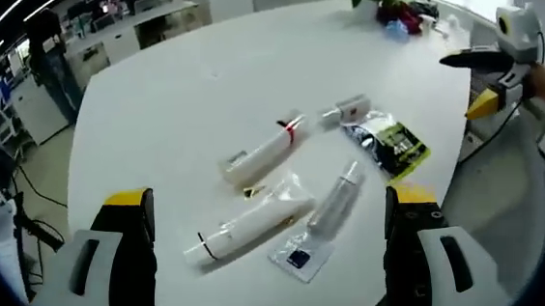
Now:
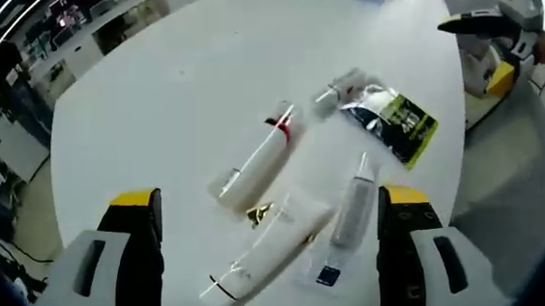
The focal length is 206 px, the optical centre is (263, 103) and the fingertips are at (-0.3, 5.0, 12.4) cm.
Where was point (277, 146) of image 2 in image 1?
[282, 144]
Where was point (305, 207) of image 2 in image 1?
[293, 194]
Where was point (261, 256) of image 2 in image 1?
[246, 223]
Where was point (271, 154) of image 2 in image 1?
[275, 149]
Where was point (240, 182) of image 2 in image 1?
[244, 166]
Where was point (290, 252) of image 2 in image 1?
[271, 228]
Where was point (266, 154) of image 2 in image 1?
[272, 148]
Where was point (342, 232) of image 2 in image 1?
[320, 220]
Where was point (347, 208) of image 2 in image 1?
[329, 201]
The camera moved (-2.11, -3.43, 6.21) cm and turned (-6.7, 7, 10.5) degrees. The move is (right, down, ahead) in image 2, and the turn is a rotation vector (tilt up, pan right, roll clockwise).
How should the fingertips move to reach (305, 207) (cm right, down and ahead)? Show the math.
Match in image 1: (293, 194)
Lens distortion: too large to triangulate
Estimated depth: about 20.5 cm
Right of the camera: about 4.7 cm
Down from the camera: about 11.6 cm
From the fingertips = (right, down, depth) - fingertips = (4.7, 11.6, 20.5) - (-0.3, 5.0, 12.4) = (5.0, 6.6, 8.1) cm
Is that point where the fingertips would close? no
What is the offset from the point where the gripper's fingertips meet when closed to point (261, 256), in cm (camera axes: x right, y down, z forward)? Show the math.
Match in image 1: (246, 223)
Lens distortion: too large to triangulate
Estimated depth: about 16.7 cm
Right of the camera: about -0.3 cm
Down from the camera: about 15.7 cm
From the fingertips = (right, down, depth) - fingertips = (-0.3, 15.7, 16.7) - (-0.3, 5.0, 12.4) = (0.0, 10.7, 4.3) cm
Is that point where the fingertips would close? no
